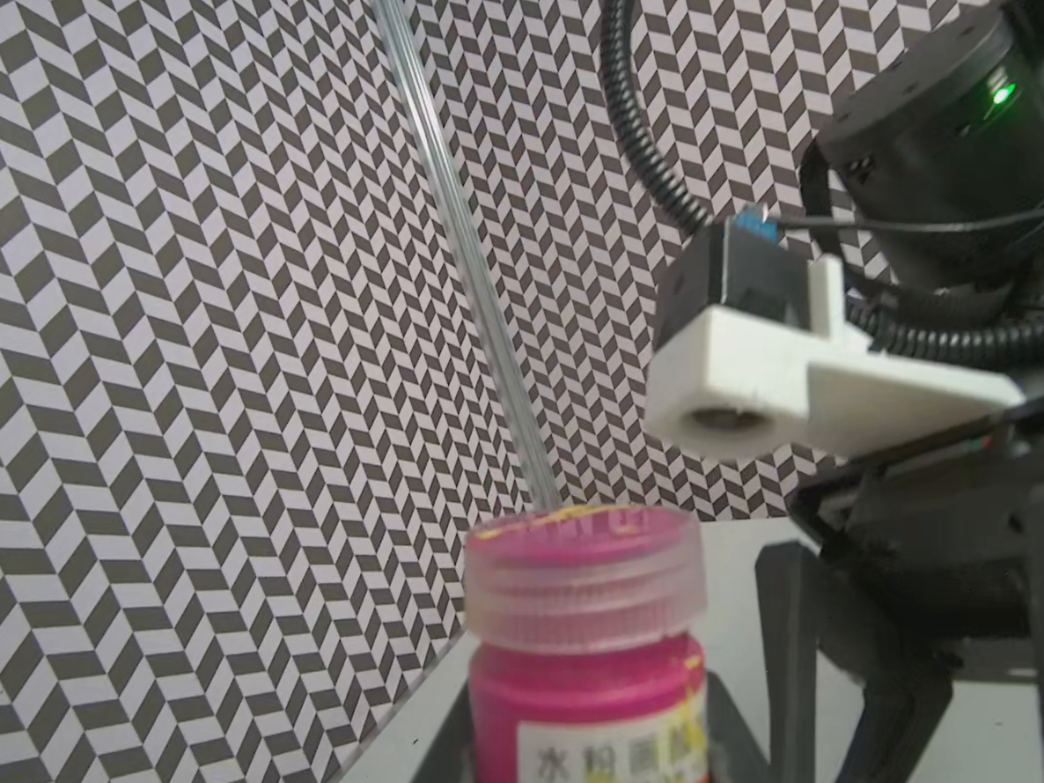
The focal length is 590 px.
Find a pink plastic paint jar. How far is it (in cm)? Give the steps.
Position in the image: (565, 563)
Edge pixels: (470, 677), (705, 674)
Span in pixels = √((705 − 470)² + (677 − 674)²) = 235 px
True span ≈ 3.0 cm
Depth = focal length × true span / span in pixels = 590 × 3.0 / 235 = 7.5 cm
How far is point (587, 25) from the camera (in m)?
0.70
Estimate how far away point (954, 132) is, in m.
0.17
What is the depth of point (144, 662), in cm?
44.3
